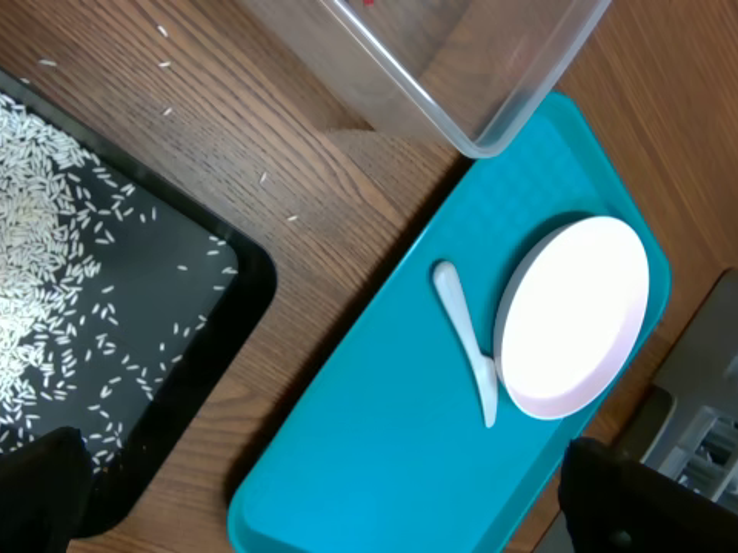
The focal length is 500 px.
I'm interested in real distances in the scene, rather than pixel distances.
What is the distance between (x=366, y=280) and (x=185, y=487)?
186 millimetres

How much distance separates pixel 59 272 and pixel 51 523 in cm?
20.7

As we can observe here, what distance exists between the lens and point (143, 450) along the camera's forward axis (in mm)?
281

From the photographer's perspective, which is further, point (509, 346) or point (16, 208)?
point (509, 346)

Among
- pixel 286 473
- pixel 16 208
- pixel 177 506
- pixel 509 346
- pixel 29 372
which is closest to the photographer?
pixel 16 208

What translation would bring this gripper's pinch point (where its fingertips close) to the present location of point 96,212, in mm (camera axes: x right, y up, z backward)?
(-134, 68, -156)

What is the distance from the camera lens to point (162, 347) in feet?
0.942

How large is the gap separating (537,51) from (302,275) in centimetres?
18.6

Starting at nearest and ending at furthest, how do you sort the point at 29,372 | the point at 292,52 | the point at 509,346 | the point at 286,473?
1. the point at 29,372
2. the point at 292,52
3. the point at 286,473
4. the point at 509,346

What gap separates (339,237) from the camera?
33.3 centimetres

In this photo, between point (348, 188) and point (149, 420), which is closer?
point (149, 420)

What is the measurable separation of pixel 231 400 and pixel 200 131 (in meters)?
0.171

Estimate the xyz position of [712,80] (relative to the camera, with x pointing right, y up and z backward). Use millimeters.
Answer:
(326, 187, -501)

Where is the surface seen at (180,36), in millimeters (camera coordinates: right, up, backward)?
(-98, 126, -252)

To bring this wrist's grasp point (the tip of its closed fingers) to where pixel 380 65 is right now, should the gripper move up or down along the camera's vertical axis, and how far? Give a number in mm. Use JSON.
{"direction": "up", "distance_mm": 122}

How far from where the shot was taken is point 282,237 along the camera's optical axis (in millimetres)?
312

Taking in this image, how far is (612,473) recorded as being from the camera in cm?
8.3

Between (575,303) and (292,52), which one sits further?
(575,303)

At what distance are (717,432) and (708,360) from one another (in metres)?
0.078

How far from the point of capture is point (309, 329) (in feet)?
1.114

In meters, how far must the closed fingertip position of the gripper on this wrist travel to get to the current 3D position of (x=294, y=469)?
0.292

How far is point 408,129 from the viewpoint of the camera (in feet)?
0.940

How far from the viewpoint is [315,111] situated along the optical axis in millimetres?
302

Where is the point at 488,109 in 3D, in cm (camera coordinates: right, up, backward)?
(6.2, 8.8, -26.8)

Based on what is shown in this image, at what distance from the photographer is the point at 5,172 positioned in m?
0.225

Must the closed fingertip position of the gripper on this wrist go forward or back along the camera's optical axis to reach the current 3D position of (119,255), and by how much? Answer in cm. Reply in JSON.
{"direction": "forward", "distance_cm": 16.7}

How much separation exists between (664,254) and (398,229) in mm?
333
